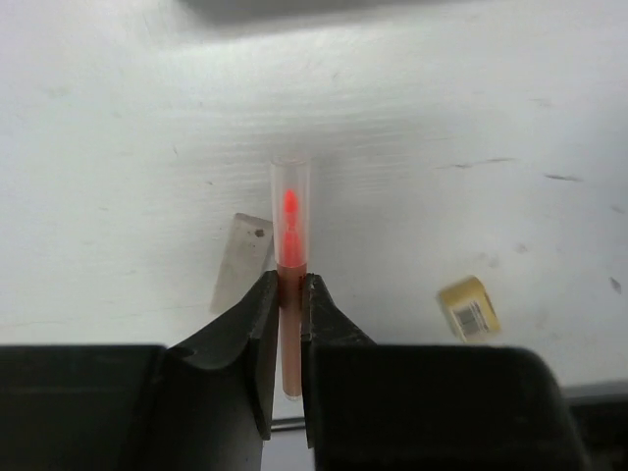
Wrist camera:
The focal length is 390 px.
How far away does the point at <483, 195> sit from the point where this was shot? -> 19.1 centimeters
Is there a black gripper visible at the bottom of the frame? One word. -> Yes
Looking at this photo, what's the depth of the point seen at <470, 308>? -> 20.3 centimeters
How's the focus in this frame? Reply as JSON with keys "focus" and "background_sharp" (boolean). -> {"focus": "soft", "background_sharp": false}
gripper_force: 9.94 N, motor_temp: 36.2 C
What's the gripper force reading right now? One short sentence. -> The gripper force is 9.94 N.
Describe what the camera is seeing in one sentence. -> A black two-fingered gripper holds a clear tube with a reddish section over a scuffed white surface, with a flat grey-beige piece and a small yellow item lying nearby.
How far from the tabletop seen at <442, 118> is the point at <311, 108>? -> 6.0 centimeters
